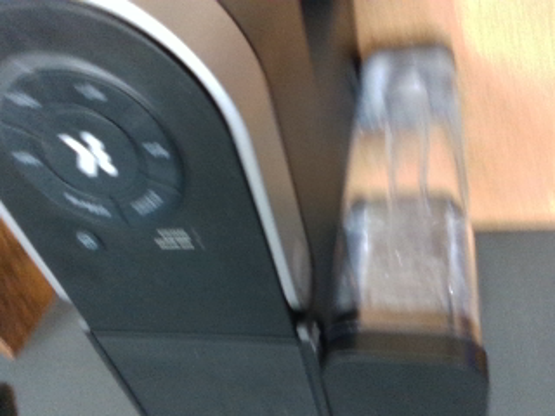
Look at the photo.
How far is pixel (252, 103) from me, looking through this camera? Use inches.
The depth is 7.2 in.
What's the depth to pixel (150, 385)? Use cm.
29.6 cm, roughly.
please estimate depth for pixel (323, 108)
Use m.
About 0.299 m from the camera.
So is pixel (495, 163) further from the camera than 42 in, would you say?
no
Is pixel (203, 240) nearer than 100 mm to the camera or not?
no
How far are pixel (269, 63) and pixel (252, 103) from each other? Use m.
Close to 0.030 m.
